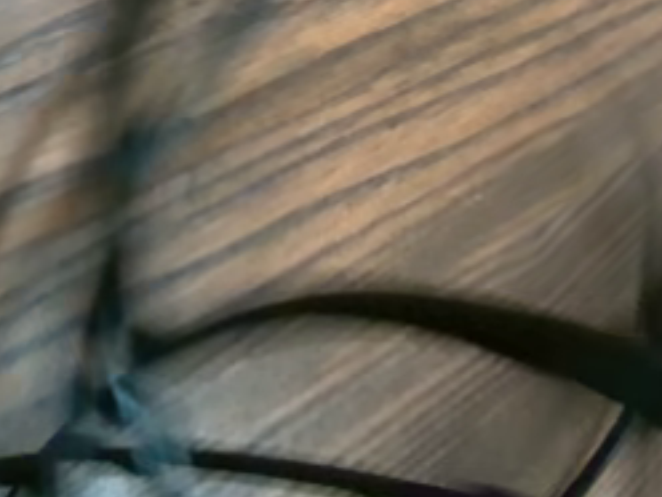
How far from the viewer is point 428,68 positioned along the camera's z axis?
0.533ft

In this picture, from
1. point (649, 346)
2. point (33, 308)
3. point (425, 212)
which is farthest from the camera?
point (649, 346)

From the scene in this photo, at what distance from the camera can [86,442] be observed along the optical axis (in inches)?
5.33

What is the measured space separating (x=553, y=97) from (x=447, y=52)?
3.7 cm

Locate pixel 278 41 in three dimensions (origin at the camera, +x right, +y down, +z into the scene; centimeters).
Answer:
(-0.8, -3.3, 13.9)

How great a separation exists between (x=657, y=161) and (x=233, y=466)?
0.458ft

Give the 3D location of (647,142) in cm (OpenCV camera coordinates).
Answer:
(8.0, -2.7, 22.1)

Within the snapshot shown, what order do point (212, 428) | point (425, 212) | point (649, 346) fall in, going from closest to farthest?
point (212, 428), point (425, 212), point (649, 346)

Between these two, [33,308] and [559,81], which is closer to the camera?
[33,308]

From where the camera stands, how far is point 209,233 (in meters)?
0.140

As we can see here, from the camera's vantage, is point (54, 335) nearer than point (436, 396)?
Yes

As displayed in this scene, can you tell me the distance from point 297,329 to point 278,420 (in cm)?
1.8

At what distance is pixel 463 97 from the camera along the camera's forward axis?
17.1cm

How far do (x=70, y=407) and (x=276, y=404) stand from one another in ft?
0.135

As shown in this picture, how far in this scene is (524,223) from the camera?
0.196 m

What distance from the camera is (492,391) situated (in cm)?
20.6

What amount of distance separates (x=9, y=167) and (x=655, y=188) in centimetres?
17.3

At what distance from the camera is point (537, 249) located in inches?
7.98

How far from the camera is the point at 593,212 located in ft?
0.703

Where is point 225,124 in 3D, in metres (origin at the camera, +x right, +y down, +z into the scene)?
(-0.017, -0.019, 0.136)

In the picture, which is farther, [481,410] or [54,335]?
[481,410]

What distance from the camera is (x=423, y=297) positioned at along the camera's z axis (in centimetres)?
18.0

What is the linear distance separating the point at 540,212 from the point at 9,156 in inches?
4.88
